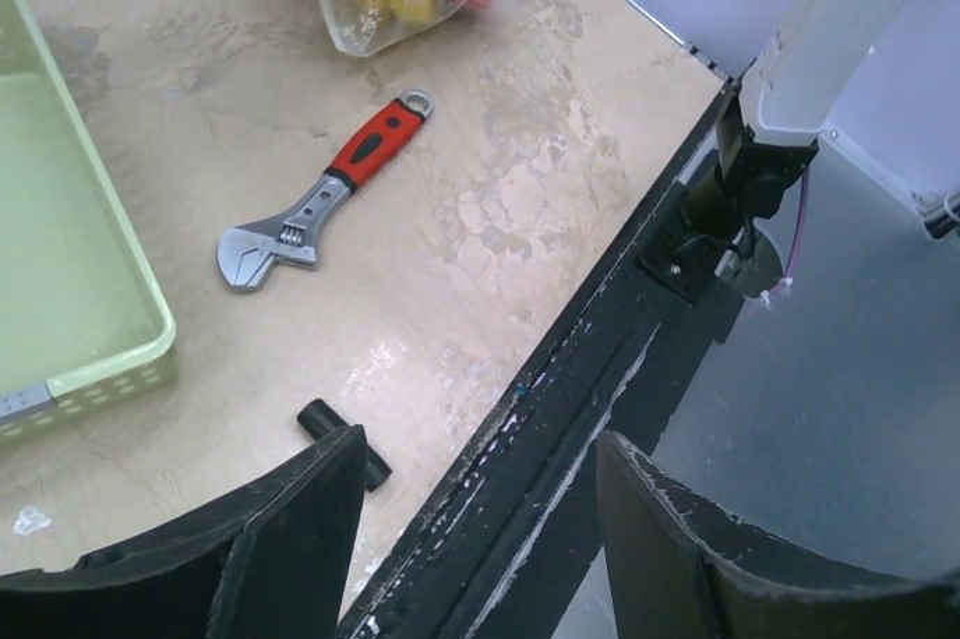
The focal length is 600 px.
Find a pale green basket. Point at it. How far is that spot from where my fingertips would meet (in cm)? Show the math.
Where the fingertips would meet: at (480, 437), depth ≈ 14.8 cm
Pale green basket: at (39, 313), depth ≈ 38.6 cm
Forward = object depth - fingertip depth = 38.6 - 14.8 = 23.8 cm
Right of the fingertips ≈ -29.7 cm
Down from the fingertips ≈ -4.0 cm
Total distance = √(forward² + right² + down²) = √(23.8² + (-29.7)² + (-4.0)²) = 38.3 cm
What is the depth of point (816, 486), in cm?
53.3
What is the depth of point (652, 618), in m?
0.090
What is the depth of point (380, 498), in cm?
41.3
